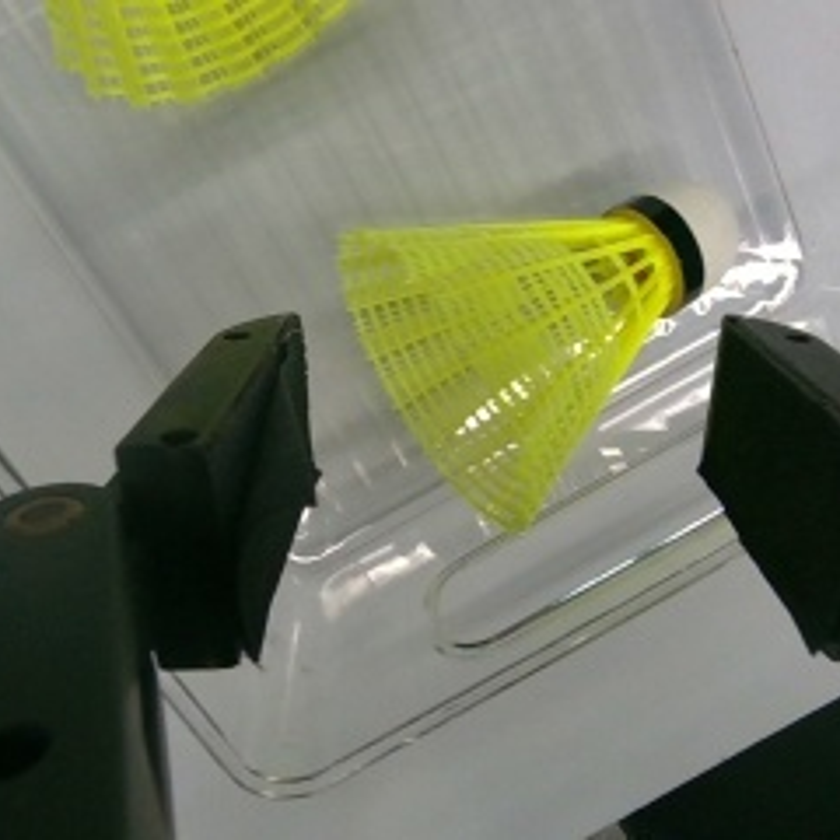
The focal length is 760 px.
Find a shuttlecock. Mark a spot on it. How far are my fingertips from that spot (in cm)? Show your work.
Where the fingertips would meet: pixel (506, 387), depth ≈ 10.8 cm
Shuttlecock: pixel (519, 351), depth ≈ 14.4 cm
Forward = object depth − fingertip depth = 14.4 − 10.8 = 3.6 cm
Right of the fingertips ≈ 0.4 cm
Down from the fingertips ≈ -0.8 cm
Distance = √(forward² + right² + down²) = √(3.6² + 0.4² + (-0.8)²) = 3.7 cm
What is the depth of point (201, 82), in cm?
14.6
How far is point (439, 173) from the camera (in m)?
0.17
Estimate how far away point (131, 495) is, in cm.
7.6
